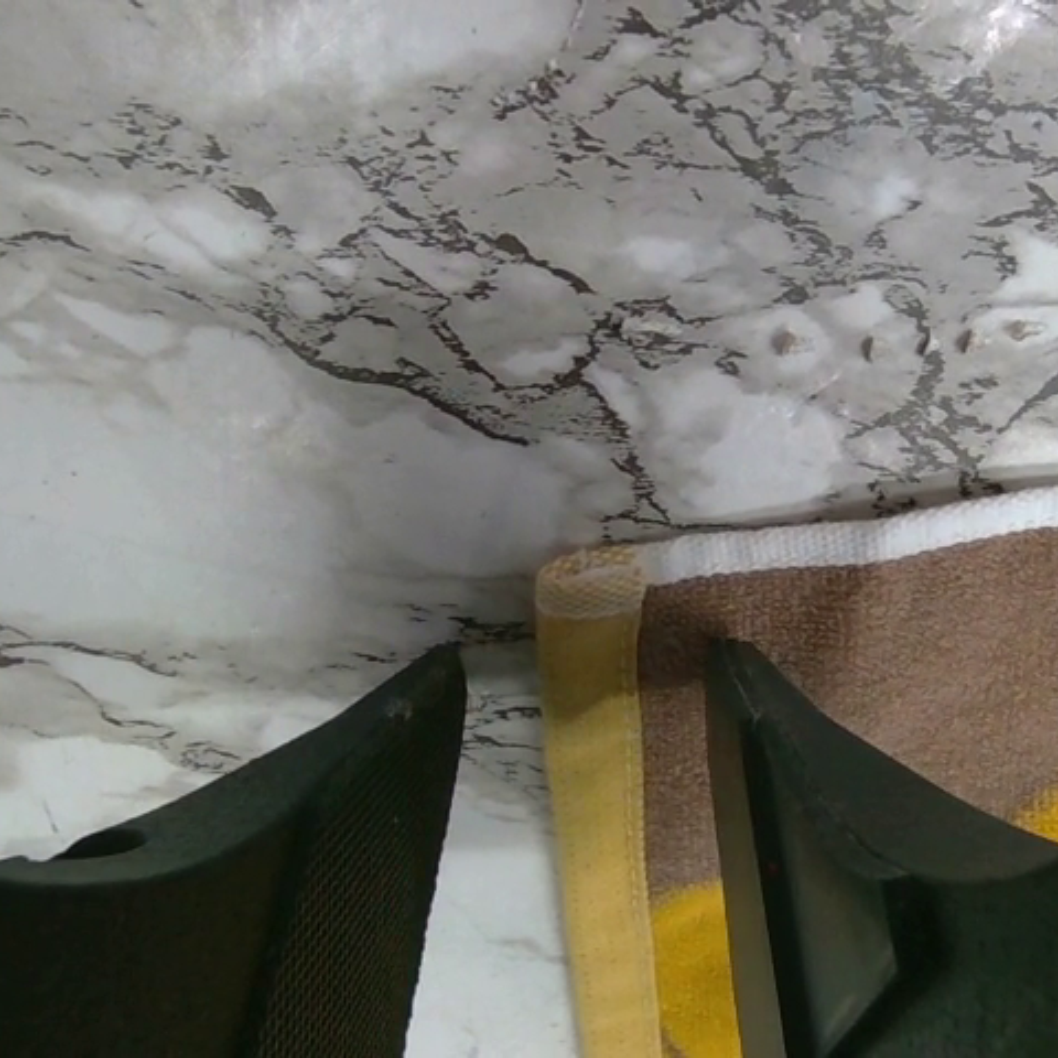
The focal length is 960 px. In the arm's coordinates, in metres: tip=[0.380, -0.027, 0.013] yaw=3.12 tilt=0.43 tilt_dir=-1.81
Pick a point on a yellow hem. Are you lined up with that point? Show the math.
Yellow hem: at (594, 728)
Spot straight below the gripper: (581, 659)
Offset right in the image ≈ 0.001 m
Offset up in the image ≈ -0.014 m
Image right, in the arm's axes = (cos(yaw), sin(yaw)) = (cos(3.12), sin(3.12)) = (-1.000, 0.022)
Image up, in the arm's axes = (-sin(yaw), cos(yaw)) = (-0.022, -1.000)
Move = offset right * image right + offset up * image up = 0.001 * (-1.000, 0.022) + (-0.014) * (-0.022, -1.000) = (-0.001, 0.014) m
Goal = tip + move = (0.380, -0.027) + (-0.001, 0.014) = (0.379, -0.013) m
Length of the move = sqrt((-0.001)^2 + 0.014^2) = 0.014 m
Lined up (within 0.02 m)? 0.014 < 0.02, so yes
